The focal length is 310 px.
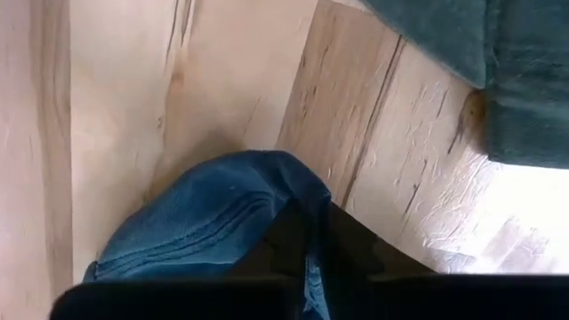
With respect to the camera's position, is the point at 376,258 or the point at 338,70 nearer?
the point at 376,258

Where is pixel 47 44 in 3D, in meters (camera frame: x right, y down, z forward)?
(-0.090, -0.044, 0.115)

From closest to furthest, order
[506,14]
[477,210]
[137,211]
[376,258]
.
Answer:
[376,258] → [506,14] → [137,211] → [477,210]

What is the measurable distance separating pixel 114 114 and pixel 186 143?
0.03 metres

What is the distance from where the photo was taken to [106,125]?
0.13 meters

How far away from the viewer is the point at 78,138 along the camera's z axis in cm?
13.2

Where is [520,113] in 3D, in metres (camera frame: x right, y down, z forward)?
(0.101, -0.020, 0.131)

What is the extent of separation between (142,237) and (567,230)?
224 mm

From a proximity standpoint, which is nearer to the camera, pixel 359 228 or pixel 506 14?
pixel 359 228

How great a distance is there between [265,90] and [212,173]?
4.1 cm

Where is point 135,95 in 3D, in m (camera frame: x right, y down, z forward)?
(-0.061, -0.026, 0.126)

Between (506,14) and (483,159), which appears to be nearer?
(506,14)

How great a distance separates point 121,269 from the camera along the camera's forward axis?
14.0 centimetres

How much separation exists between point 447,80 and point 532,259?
0.425 ft

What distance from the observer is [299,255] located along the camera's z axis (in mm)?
66

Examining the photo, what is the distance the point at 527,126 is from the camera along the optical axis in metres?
0.13

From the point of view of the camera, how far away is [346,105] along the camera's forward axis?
13.3cm

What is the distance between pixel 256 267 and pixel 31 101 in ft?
0.41

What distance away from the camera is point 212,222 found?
0.434 feet

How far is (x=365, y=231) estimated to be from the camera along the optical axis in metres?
0.08

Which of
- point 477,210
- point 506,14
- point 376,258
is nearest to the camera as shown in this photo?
point 376,258

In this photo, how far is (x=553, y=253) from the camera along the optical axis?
180mm
